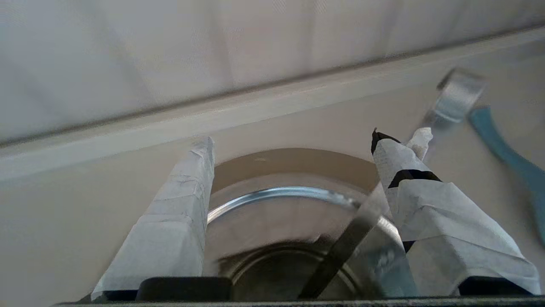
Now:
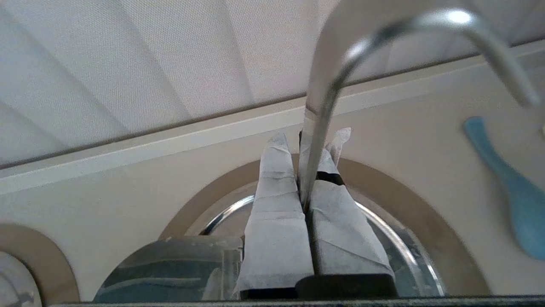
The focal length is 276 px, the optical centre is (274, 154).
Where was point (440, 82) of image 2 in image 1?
[442, 69]
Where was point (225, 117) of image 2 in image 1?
[198, 105]
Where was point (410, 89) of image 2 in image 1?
[410, 76]
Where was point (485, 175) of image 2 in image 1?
[496, 171]
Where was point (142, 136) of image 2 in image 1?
[92, 128]
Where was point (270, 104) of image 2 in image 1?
[253, 90]
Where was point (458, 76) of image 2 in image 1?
[460, 63]
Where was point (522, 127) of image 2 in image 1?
[529, 119]
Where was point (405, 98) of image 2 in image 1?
[405, 87]
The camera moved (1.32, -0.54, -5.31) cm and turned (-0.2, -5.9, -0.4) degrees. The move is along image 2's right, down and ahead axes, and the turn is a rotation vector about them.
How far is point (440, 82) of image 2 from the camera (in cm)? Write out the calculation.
In image 1: (442, 69)
Lens distortion: small
Without the rotation = (442, 69) rotated by (0.2, 5.9, 0.4) degrees = (485, 63)
Disparity in x = 485 - 440 = 45 px
Pixels from centre = 485 - 274 = 211 px
Depth = (focal length × move right - pixels from centre × move ahead) / disparity = (276 × 1.32 - 211 × (-5.31)) / 45 = (364.32 - (-1120.41)) / 45 = 1484.73 / 45 = 33.0 cm
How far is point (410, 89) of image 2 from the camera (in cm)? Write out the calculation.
In image 1: (410, 76)
Lens distortion: small
Without the rotation = (410, 76) rotated by (0.2, 5.9, 0.4) degrees = (448, 71)
Disparity in x = 448 - 410 = 38 px
Pixels from centre = 448 - 274 = 174 px
Depth = (focal length × move right - pixels from centre × move ahead) / disparity = (276 × 1.32 - 174 × (-5.31)) / 38 = (364.32 - (-923.94)) / 38 = 1288.26 / 38 = 33.9 cm
